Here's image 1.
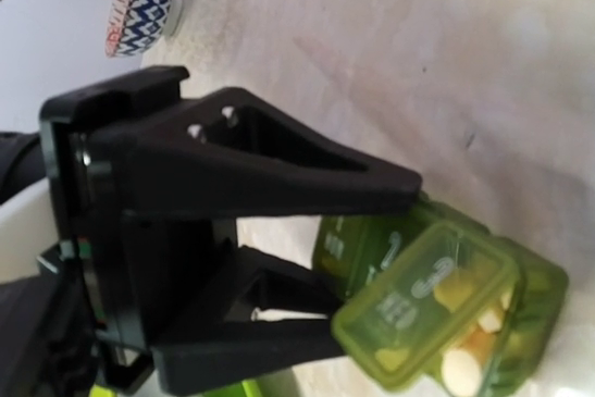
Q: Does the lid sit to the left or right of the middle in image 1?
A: right
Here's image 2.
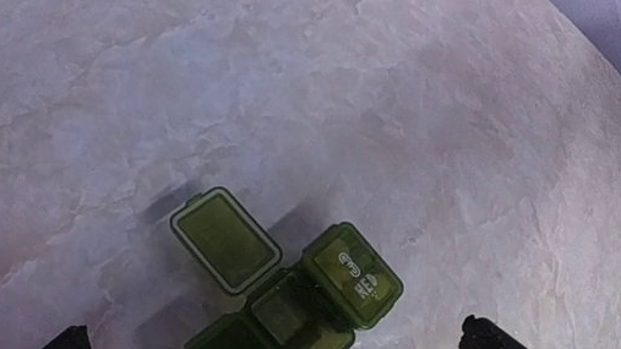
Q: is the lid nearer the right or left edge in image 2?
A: left
